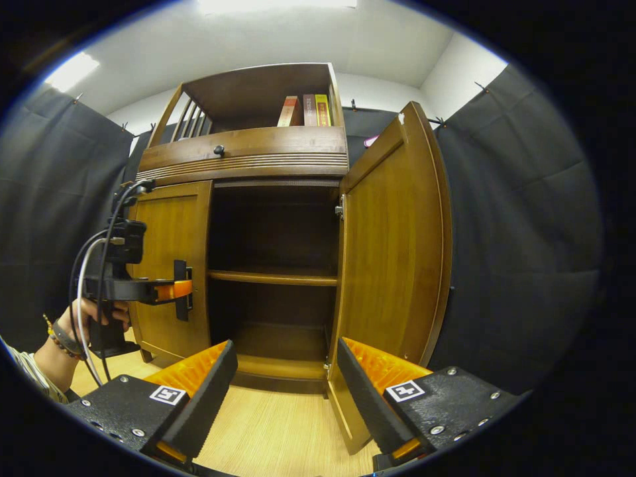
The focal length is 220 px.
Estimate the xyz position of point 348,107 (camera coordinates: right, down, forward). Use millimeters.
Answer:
(227, -885, 1050)

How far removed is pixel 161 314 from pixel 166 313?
1.9 centimetres

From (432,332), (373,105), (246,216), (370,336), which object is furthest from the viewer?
(373,105)

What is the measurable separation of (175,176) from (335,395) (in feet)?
2.324

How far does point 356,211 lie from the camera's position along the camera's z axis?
0.354 meters

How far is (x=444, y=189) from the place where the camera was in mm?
139

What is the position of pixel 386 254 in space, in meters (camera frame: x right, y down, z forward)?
(0.080, 0.020, 0.238)

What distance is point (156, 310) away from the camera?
40.8 centimetres

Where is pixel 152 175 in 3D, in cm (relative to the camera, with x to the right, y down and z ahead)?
(-44.0, -20.3, 42.5)

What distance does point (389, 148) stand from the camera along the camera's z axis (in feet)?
0.703

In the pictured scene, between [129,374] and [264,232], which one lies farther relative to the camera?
[264,232]

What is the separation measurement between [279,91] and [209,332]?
39.03 inches

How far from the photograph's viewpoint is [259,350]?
55.7 centimetres

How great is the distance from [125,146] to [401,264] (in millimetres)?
1623

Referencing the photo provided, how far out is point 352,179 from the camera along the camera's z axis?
0.362m

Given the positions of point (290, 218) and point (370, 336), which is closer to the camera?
point (370, 336)

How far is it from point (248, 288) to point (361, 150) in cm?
92.5

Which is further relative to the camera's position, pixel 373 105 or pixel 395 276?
pixel 373 105

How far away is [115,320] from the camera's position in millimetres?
168

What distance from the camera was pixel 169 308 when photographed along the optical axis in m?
0.409

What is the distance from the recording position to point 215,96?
2.130ft

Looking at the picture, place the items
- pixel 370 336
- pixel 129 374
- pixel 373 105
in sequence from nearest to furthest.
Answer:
pixel 370 336
pixel 129 374
pixel 373 105

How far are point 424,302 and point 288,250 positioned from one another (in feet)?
2.149
